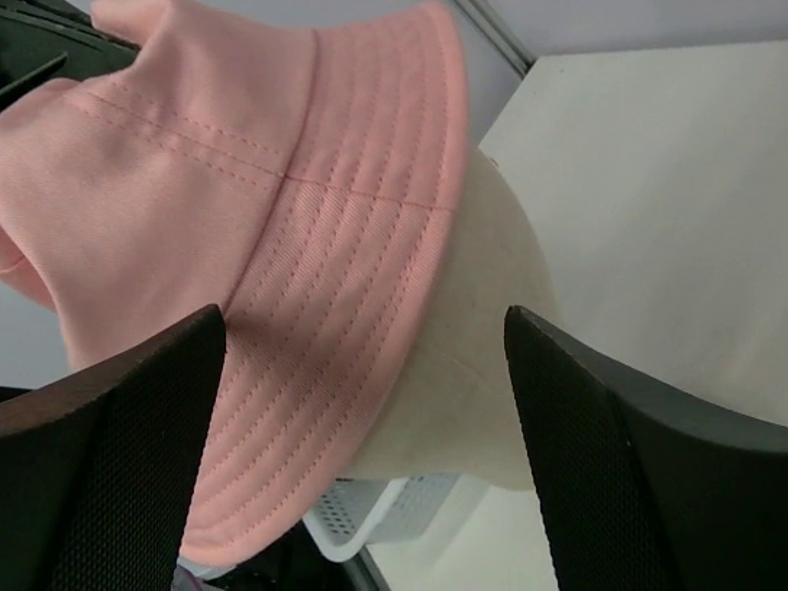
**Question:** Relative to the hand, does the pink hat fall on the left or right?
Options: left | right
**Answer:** left

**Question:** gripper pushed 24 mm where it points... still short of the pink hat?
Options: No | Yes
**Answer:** Yes

